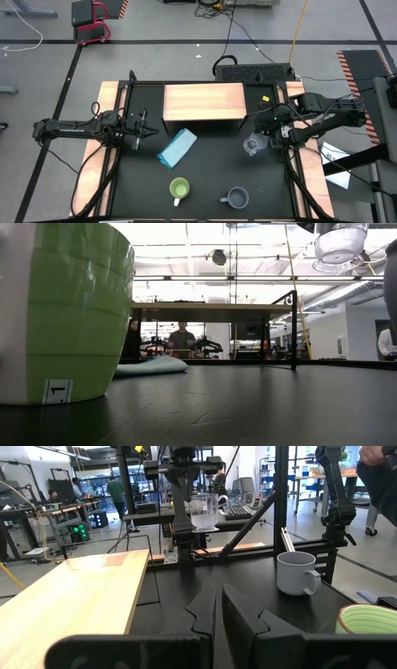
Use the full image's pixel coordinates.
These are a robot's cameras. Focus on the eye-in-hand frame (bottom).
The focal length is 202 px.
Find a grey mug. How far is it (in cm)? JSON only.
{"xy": [297, 572], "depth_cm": 45.9}
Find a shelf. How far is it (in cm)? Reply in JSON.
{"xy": [69, 601], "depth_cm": 28.9}
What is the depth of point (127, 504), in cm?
123.8
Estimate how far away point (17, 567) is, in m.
3.578
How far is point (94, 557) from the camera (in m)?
0.473
